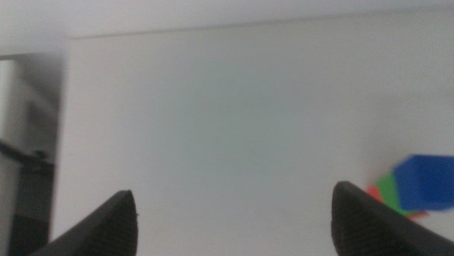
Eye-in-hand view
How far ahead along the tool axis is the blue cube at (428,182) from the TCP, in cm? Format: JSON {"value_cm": 17.8}
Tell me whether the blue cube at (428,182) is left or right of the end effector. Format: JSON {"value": "right"}
